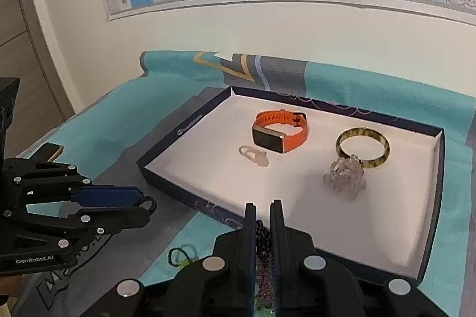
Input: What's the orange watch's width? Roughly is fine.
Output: Approx. 6 cm.
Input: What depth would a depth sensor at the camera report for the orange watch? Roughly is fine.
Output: Approx. 30 cm.
